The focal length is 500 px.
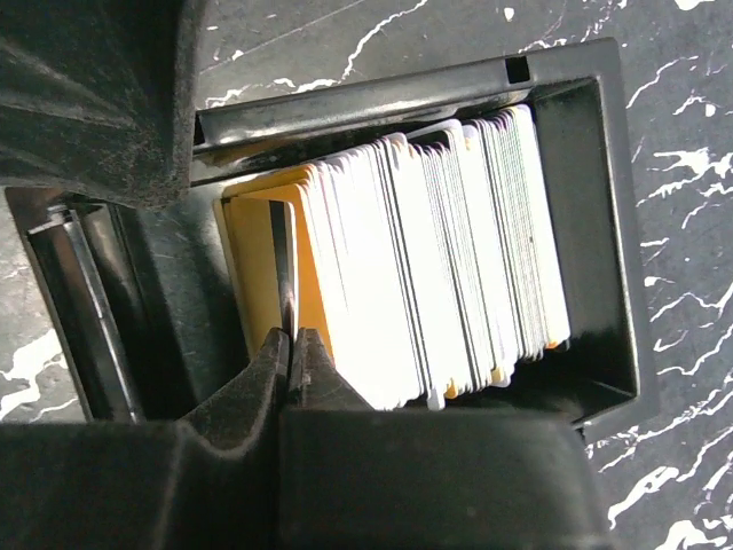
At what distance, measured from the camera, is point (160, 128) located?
0.08 m

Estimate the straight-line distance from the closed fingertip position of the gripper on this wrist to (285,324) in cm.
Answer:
0.9

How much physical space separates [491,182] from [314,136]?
0.07 metres

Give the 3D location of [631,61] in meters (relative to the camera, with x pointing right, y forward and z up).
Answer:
(0.124, 0.246, 0.101)

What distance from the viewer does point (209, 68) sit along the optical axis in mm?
181

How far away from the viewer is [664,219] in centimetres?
27.1

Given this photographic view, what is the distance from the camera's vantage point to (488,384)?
0.18 m

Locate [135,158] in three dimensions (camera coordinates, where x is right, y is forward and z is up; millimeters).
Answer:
(-44, 90, 22)

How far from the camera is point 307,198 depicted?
142 millimetres

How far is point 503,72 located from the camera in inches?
5.40

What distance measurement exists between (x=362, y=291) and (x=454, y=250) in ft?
0.11

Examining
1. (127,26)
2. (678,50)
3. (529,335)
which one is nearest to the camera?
(127,26)

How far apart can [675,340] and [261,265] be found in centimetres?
24.4

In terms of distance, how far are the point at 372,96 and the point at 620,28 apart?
0.18 meters

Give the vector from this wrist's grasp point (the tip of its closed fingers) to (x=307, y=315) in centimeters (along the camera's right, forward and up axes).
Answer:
(0.3, 0.6, 0.6)

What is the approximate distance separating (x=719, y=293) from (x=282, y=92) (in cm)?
26.5

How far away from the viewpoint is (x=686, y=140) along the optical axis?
0.875 feet

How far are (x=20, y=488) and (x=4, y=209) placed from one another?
0.18 metres

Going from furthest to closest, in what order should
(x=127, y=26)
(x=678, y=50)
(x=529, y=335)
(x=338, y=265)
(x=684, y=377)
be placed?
(x=684, y=377) → (x=678, y=50) → (x=529, y=335) → (x=338, y=265) → (x=127, y=26)

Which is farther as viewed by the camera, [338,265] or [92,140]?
[338,265]

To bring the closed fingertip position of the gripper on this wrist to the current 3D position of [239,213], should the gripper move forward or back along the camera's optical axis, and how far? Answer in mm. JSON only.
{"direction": "forward", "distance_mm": 22}

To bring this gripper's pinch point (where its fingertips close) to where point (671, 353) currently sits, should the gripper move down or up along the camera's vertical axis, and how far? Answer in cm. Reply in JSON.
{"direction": "down", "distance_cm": 2.5}

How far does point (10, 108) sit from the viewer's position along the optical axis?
0.223ft

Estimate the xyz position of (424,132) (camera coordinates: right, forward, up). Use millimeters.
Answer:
(18, 158, 45)

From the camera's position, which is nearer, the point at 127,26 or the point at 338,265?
the point at 127,26

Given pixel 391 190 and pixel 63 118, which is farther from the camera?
pixel 391 190

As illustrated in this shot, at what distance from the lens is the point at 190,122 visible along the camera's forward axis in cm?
8.3
